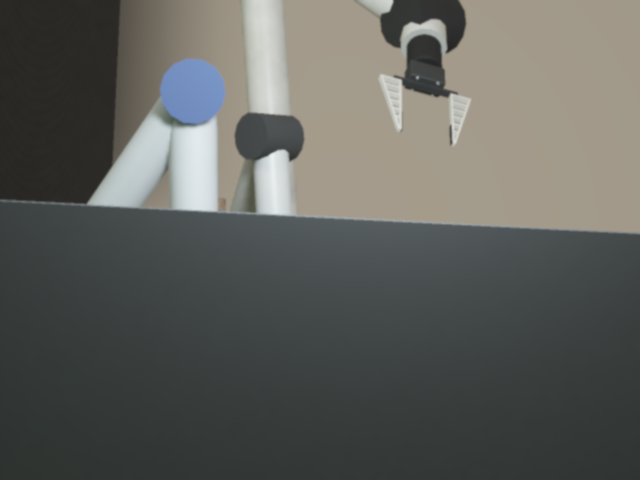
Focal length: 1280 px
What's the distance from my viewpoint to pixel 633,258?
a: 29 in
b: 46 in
b
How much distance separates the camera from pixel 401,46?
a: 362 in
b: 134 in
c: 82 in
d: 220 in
c
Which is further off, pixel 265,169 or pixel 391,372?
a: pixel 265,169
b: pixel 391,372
a
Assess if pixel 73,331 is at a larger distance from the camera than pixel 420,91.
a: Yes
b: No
b
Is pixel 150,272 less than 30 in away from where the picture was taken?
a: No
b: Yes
a
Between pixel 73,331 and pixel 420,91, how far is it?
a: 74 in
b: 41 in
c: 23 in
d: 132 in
b
